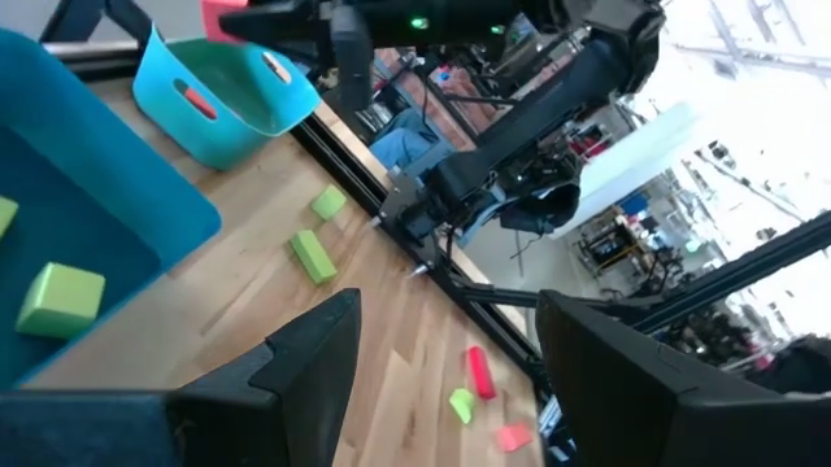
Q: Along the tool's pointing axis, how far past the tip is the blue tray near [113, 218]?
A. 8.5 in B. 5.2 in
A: A. 8.5 in
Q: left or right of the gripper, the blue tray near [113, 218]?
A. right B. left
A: B. left
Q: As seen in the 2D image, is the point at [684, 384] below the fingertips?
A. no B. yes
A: B. yes
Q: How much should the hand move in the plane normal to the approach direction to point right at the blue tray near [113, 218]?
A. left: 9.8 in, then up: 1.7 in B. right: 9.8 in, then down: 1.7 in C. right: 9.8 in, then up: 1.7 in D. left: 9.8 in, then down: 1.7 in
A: D. left: 9.8 in, then down: 1.7 in
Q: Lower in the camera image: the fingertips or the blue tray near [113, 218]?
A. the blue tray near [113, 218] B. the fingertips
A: B. the fingertips
